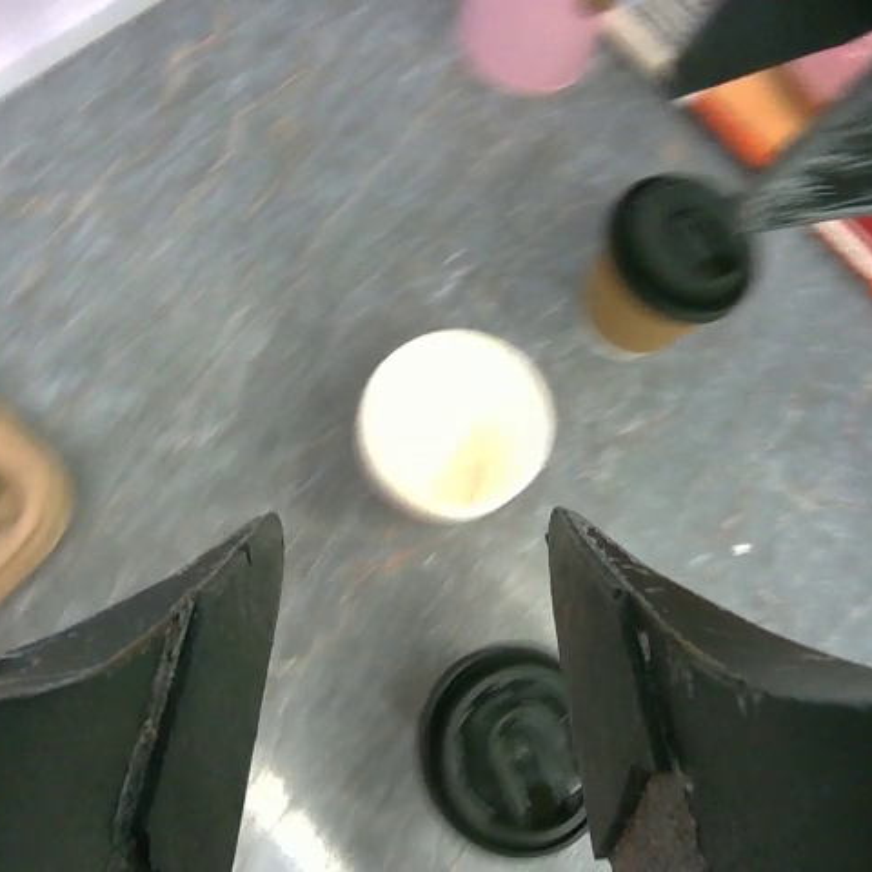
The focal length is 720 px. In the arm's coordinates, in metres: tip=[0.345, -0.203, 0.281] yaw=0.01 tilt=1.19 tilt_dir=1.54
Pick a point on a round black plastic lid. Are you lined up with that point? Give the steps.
Round black plastic lid: pixel (504, 782)
Spot straight below the gripper: (384, 616)
Error right in the image ≈ 0.048 m
Error up in the image ≈ -0.074 m
Image right, in the arm's axes = (cos(yaw), sin(yaw)) = (cos(0.01), sin(0.01)) = (1.000, 0.010)
Image up, in the arm's axes = (-sin(yaw), cos(yaw)) = (-0.010, 1.000)
Move = error right · image right + error up · image up = 0.048 · (1.000, 0.010) + (-0.074) · (-0.010, 1.000) = (0.049, -0.074) m
New position = tip + move = (0.345, -0.203) + (0.049, -0.074) = (0.394, -0.277) m
Distance to move = √(0.049² + (-0.074)²) = 0.089 m
Lined up (within 0.02 m)? 0.089 ≥ 0.02, so no
